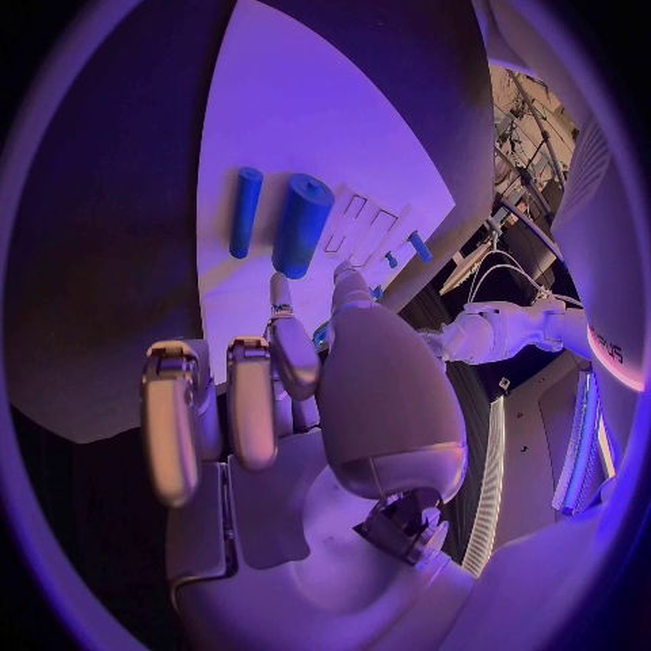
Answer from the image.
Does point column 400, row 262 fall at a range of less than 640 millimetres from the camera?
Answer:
Yes.
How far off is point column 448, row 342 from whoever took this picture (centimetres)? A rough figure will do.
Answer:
34 centimetres.
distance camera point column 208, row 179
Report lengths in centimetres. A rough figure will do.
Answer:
8 centimetres.
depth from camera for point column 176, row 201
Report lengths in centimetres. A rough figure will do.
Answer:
8 centimetres.
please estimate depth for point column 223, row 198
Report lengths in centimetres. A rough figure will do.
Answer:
10 centimetres.
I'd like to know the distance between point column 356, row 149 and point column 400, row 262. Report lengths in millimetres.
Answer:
258 millimetres.
